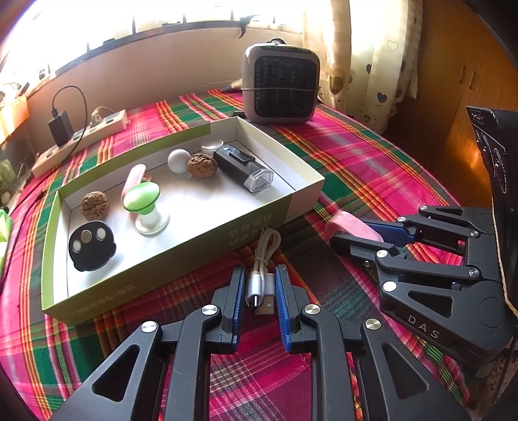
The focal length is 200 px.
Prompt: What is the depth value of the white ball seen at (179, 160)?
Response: about 188 mm

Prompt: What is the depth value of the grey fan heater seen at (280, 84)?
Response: about 238 mm

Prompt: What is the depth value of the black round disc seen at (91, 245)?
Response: about 117 mm

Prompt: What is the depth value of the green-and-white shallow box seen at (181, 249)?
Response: about 110 mm

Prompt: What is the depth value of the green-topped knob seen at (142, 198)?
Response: about 134 mm

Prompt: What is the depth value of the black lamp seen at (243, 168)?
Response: about 179 mm

